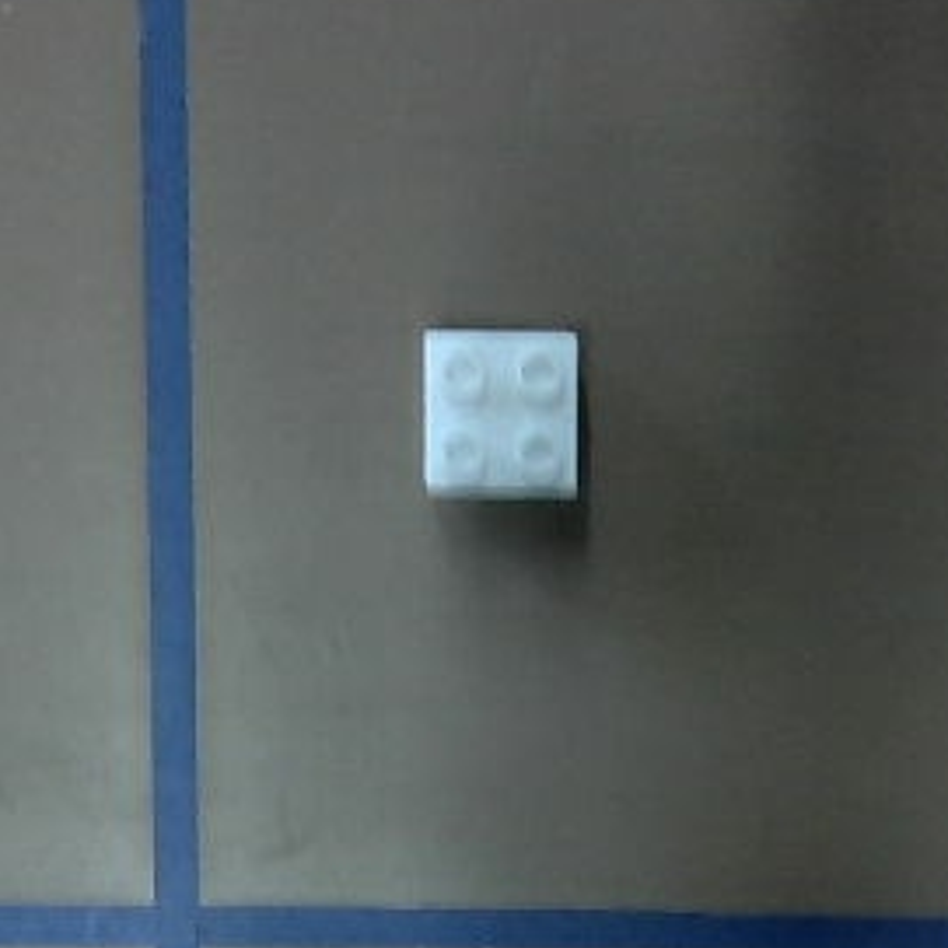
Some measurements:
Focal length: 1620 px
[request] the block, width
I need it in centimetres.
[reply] 3 cm
